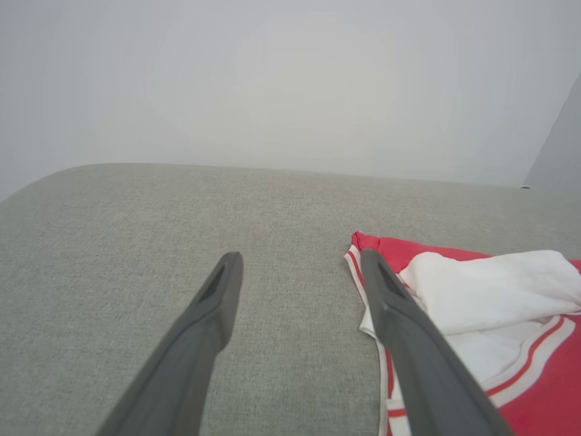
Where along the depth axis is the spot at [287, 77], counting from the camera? Around 53.5 centimetres
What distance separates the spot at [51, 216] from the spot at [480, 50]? Around 68.7 centimetres
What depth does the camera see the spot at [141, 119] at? Around 58.1 centimetres
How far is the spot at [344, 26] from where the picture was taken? Around 48.0 centimetres
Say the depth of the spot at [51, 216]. Around 33.5 centimetres
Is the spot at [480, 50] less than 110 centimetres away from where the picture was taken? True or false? True
